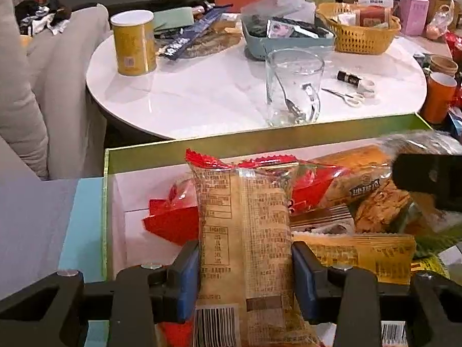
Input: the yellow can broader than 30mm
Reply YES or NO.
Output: YES
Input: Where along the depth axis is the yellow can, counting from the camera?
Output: Maybe 674mm.
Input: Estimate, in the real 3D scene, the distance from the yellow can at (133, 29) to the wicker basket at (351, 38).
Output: About 465mm.
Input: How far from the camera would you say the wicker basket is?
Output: It's roughly 797mm from the lens.
